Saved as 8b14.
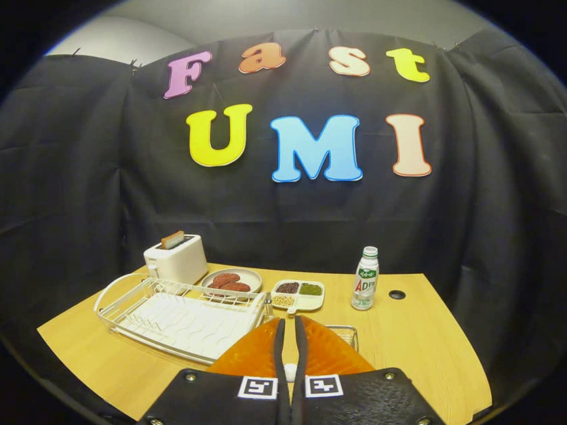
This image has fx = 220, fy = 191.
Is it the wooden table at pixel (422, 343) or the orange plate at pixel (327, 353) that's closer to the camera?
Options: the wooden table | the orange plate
the orange plate
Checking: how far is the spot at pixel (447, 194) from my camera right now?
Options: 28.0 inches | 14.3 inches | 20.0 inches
28.0 inches
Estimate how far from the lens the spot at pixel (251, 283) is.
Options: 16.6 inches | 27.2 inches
27.2 inches
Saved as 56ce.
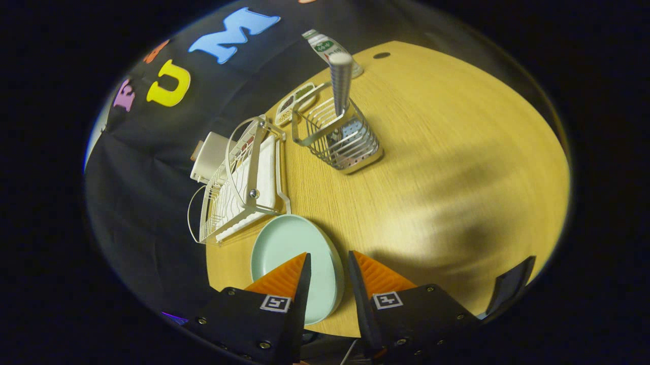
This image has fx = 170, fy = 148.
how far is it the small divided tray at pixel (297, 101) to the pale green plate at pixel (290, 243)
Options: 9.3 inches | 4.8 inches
9.3 inches
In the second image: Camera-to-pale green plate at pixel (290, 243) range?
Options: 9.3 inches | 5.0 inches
9.3 inches
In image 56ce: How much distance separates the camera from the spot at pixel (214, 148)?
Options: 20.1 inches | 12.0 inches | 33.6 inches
20.1 inches
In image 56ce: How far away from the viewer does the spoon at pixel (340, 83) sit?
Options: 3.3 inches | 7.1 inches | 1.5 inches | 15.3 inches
3.3 inches
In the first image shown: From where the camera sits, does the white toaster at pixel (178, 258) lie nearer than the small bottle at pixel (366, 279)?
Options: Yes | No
No
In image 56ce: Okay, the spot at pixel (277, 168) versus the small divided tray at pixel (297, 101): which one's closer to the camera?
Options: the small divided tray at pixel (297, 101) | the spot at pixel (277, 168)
the small divided tray at pixel (297, 101)
